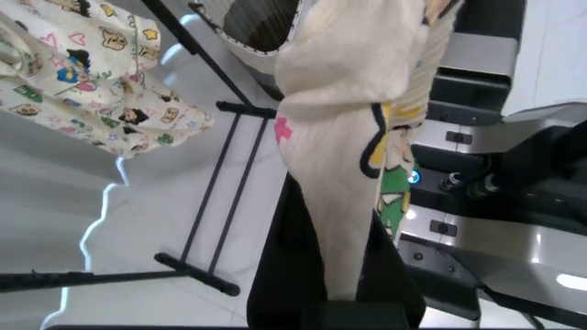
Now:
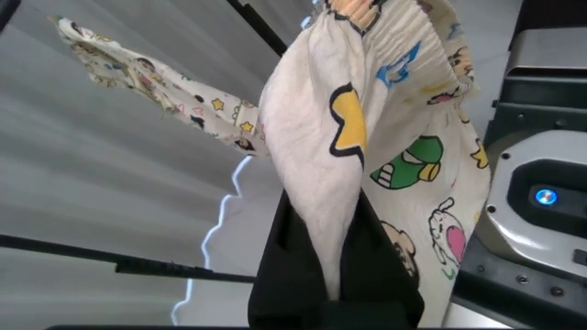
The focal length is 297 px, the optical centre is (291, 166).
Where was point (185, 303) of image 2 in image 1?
[60, 314]
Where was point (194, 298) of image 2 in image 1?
[73, 306]
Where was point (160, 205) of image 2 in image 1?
[14, 202]
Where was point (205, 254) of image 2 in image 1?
[85, 253]
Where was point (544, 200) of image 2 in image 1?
[411, 179]
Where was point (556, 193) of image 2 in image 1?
[419, 173]
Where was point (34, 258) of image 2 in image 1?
out of view
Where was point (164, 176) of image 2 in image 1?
[19, 165]
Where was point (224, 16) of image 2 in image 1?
out of view
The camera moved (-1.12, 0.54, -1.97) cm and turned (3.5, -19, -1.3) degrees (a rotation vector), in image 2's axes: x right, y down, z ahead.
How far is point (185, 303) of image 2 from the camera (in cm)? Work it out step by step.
In image 1: (60, 314)
Lens distortion: small
With the camera's turn undone = (60, 314) rotated by (-3.5, 19, 1.3) degrees = (183, 306)
Parallax in y = 306 − 303 = 3 px, too small to triangulate
Depth ≈ 150.6 cm
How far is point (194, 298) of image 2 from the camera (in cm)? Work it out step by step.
In image 1: (73, 306)
Lens distortion: small
With the camera's turn undone = (73, 306) rotated by (-3.5, 19, 1.3) degrees = (192, 301)
Parallax in y = 301 − 298 = 3 px, too small to triangulate
Depth ≈ 148.7 cm
